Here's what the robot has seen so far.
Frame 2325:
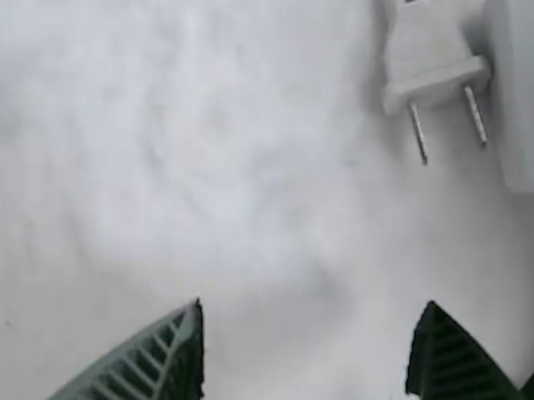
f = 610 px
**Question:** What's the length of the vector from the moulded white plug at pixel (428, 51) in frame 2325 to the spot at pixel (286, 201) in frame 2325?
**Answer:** Approximately 4.5 cm.

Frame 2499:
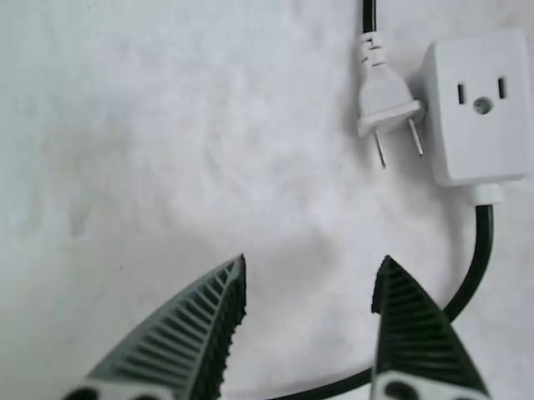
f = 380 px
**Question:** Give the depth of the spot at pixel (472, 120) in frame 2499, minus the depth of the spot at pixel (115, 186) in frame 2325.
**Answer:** -3.2 cm.

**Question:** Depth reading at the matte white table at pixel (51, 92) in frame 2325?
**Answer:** Approximately 14.6 cm.

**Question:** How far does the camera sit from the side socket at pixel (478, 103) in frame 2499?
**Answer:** Approximately 11.3 cm.

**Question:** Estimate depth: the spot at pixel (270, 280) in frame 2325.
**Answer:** Approximately 14.1 cm.

